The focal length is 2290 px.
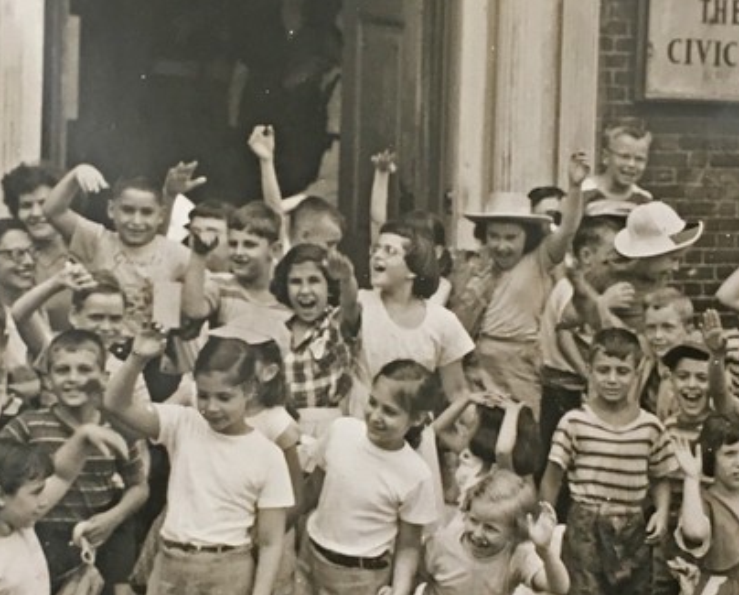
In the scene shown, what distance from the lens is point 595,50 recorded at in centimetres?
779

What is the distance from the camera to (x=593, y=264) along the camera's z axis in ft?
24.9

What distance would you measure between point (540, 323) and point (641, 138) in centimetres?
79

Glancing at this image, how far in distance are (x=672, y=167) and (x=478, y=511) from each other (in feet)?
5.90

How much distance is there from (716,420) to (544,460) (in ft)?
1.89

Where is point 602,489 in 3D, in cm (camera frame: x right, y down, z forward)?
(74, 61, 726)

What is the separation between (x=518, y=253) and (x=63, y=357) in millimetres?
1833

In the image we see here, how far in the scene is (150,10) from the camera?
23.4 feet

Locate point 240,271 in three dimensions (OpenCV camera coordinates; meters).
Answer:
(-0.39, -0.08, 6.91)

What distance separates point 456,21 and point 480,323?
3.52 feet

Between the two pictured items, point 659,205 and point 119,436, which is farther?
point 659,205

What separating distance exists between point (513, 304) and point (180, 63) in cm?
136

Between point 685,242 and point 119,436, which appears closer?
point 119,436

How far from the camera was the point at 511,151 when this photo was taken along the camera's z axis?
25.6 ft

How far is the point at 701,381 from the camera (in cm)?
733

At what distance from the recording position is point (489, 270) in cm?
758

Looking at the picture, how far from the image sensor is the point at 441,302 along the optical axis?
737 cm

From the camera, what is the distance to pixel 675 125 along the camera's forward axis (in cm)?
792

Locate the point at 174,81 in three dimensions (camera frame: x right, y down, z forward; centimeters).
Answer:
(-60, -67, 710)

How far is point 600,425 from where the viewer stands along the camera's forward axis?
724cm

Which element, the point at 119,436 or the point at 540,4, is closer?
the point at 119,436
